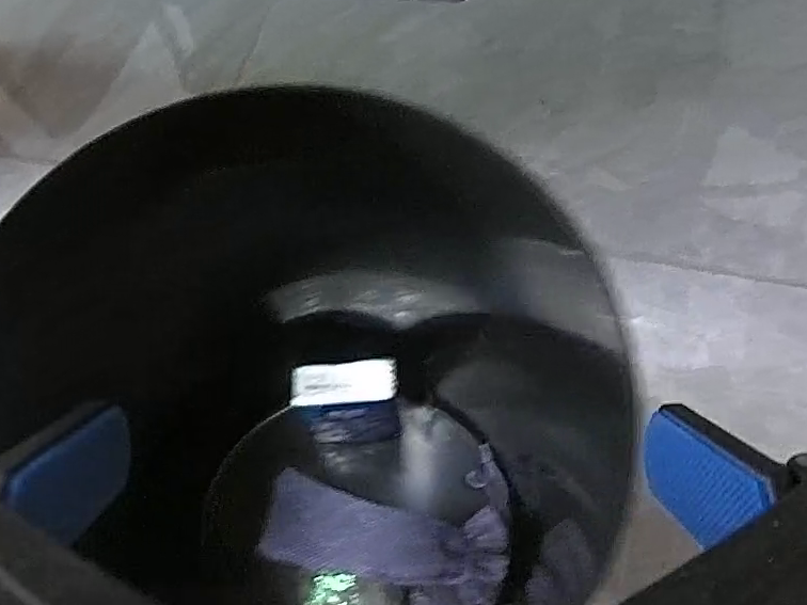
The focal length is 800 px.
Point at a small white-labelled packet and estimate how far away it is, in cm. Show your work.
Pixel: (343, 384)
Opposite edges: (290, 405), (396, 398)
Span in pixels = √((396 − 290)² + (405 − 398)²) = 106 px
Real span ≈ 5.7 cm
Distance from the camera = focal length × real span ÷ span in pixels = 800 × 5.7 ÷ 106 = 43.0 cm
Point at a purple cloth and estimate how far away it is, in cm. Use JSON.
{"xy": [378, 531], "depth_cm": 42.6}
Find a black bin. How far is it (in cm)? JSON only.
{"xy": [47, 307], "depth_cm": 26.9}
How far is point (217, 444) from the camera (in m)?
0.450
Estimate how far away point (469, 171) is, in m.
0.261
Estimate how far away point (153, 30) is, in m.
0.676
